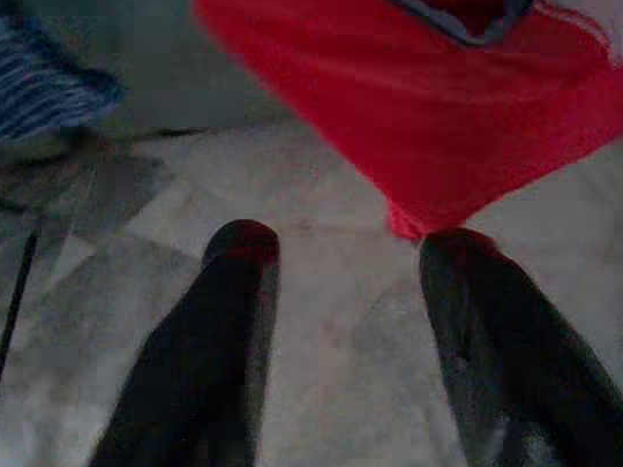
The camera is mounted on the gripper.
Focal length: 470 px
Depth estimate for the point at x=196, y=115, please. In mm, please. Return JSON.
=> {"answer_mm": 779}
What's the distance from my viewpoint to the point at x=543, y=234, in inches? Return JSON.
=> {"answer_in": 24.7}
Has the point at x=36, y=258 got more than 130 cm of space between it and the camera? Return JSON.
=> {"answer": false}
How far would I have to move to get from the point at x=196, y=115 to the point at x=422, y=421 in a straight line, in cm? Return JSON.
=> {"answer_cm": 57.7}
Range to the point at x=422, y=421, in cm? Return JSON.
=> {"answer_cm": 60.2}
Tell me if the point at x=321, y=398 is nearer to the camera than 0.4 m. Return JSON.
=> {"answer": false}
